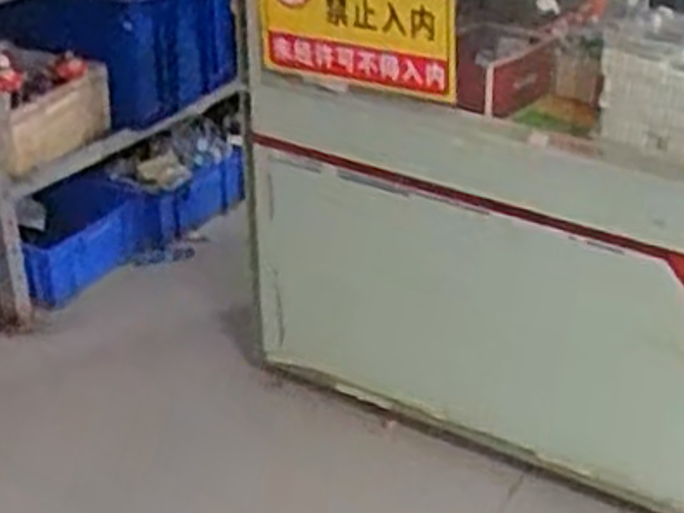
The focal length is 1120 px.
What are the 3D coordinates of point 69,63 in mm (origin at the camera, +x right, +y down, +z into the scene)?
(-511, -368, 2190)

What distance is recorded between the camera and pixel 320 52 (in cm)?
166.2

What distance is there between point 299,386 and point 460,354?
0.343 meters

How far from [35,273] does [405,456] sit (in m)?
0.800

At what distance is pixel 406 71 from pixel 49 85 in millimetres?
883

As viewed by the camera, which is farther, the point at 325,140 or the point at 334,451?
the point at 334,451

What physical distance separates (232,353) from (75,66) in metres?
0.625

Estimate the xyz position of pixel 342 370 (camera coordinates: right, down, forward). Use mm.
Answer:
(4, 198, 1961)

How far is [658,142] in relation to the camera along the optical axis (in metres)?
1.447

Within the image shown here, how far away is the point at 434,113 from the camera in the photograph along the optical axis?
62.77 inches

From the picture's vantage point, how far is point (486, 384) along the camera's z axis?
1813 millimetres

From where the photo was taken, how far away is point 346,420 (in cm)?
198.8

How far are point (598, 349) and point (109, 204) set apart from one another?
3.873 feet

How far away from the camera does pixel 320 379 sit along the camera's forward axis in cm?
199.2

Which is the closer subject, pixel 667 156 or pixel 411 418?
pixel 667 156

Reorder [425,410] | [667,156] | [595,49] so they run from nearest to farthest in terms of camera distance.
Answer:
1. [667,156]
2. [595,49]
3. [425,410]

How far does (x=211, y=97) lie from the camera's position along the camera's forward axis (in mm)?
2402

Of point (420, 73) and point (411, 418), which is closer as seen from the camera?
point (420, 73)

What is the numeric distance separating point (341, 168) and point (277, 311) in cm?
36.2

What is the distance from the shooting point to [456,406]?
1.860 meters

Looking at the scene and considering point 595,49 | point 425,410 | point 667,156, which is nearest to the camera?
point 667,156

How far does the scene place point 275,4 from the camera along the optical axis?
5.426ft

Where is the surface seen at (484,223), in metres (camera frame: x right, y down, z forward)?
(0.211, -0.048, 1.646)
